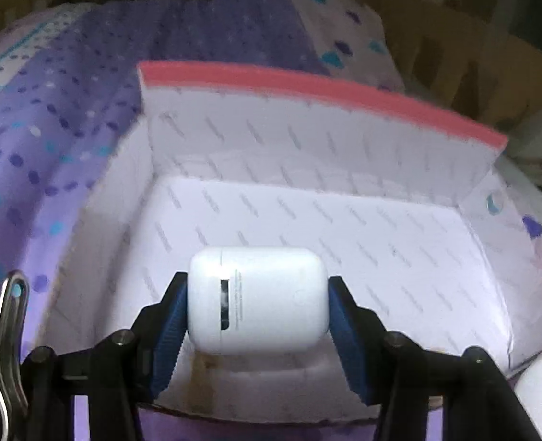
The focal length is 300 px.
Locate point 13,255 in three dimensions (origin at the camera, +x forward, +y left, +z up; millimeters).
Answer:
(134, 163, -25)

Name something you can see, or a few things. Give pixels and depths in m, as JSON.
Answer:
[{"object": "white earbud case", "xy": [258, 300], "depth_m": 0.100}]

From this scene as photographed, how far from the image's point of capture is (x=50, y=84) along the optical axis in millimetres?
234

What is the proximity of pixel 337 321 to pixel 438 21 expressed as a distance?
80.6 cm

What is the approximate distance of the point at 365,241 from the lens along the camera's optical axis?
0.687 ft

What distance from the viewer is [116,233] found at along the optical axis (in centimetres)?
16.5

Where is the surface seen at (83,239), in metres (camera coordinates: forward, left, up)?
(0.125, 0.092, -0.011)

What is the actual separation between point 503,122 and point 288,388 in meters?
0.61

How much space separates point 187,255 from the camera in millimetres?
180

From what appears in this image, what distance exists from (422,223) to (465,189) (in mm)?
51

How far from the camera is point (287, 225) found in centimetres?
20.7

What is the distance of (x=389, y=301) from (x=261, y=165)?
5.08 inches

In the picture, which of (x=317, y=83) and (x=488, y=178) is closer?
(x=317, y=83)

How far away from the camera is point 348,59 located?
47.2cm

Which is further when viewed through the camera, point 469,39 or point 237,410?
point 469,39

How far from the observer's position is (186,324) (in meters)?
0.10

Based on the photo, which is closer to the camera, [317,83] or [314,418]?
[314,418]

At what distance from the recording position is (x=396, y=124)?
0.561 feet
